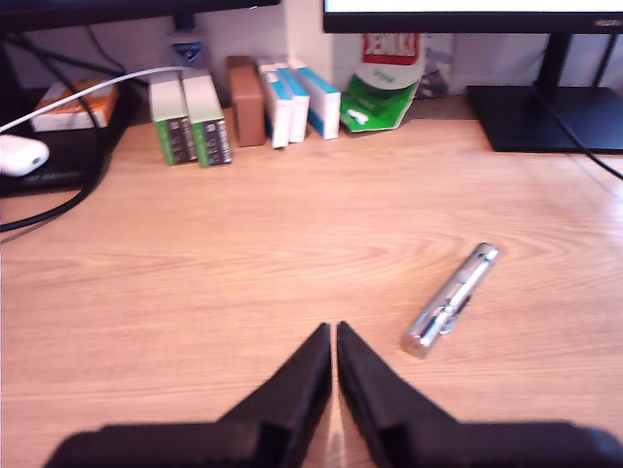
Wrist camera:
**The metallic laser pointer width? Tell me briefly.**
For the metallic laser pointer, the width is 18 millimeters.

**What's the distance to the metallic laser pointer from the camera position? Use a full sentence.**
Judging by eye, the metallic laser pointer is 284 millimeters from the camera.

